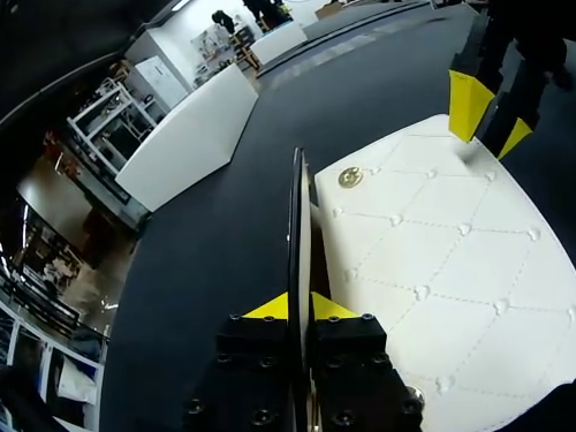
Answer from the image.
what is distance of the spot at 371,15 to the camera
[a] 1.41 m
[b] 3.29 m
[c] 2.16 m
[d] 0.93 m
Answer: d
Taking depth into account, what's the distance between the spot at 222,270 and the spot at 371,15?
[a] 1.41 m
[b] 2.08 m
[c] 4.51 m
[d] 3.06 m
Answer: a
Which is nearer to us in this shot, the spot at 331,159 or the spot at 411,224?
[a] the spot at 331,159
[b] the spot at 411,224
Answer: b
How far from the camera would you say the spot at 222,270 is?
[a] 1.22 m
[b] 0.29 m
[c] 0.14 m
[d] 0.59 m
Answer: b
